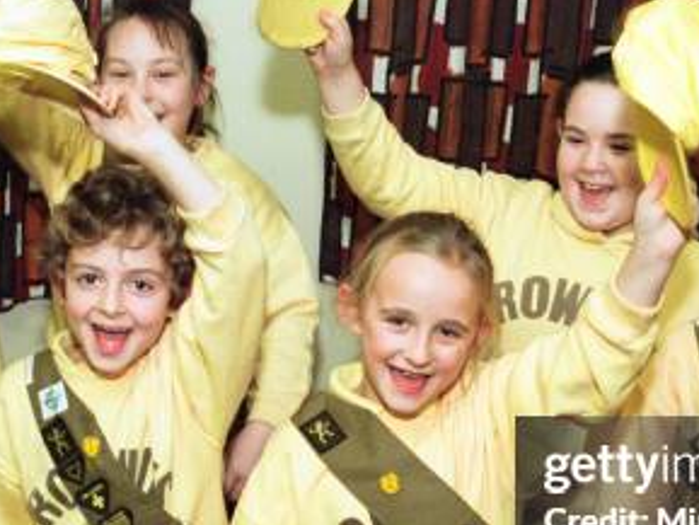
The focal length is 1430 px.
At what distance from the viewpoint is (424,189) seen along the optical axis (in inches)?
86.4

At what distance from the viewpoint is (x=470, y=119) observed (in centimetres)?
258

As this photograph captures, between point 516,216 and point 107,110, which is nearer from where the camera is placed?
point 107,110

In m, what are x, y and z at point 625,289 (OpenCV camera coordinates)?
(0.31, 0.03, 1.58)

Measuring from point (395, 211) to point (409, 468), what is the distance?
580mm

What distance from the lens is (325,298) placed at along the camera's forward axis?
2.73m

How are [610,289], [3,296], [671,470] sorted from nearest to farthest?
[610,289] → [671,470] → [3,296]

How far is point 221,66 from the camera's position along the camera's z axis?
2576mm

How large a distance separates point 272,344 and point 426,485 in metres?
0.55

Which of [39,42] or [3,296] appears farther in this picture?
[3,296]

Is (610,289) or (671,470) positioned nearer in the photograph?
(610,289)

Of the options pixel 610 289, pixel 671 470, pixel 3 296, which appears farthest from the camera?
pixel 3 296

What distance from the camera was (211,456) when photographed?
186 cm

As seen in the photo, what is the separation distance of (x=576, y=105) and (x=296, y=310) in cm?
53

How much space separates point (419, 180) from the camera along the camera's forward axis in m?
2.19

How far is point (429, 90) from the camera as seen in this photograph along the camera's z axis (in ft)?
8.41

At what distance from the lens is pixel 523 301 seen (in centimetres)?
210

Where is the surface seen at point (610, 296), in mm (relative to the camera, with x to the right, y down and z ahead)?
(293, 38, 1592)

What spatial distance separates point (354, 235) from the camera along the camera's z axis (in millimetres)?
2644

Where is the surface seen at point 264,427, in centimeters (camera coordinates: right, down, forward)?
(-13, 25, 217)

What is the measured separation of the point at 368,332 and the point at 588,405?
282mm

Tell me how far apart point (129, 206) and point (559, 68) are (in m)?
1.01

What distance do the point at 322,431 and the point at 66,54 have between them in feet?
1.83
